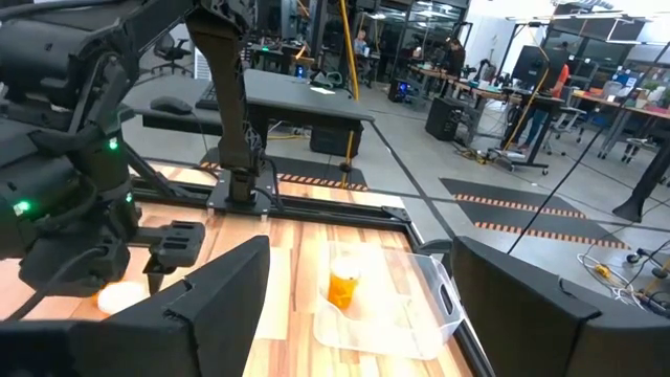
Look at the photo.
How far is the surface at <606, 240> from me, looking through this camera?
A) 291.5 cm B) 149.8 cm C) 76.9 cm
A
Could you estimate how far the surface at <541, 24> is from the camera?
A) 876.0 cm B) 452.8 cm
B
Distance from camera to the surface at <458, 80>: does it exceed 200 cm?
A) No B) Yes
B
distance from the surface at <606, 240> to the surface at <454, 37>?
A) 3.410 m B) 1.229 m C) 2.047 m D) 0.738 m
A
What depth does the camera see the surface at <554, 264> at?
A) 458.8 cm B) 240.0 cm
B
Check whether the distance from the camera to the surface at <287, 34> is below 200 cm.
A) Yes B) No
B
